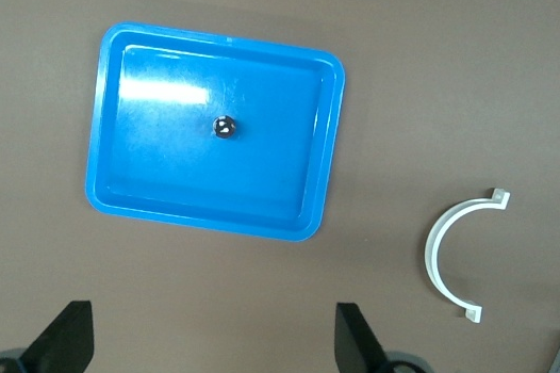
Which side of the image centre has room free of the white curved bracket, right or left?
Left
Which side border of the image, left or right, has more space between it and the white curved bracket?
Left
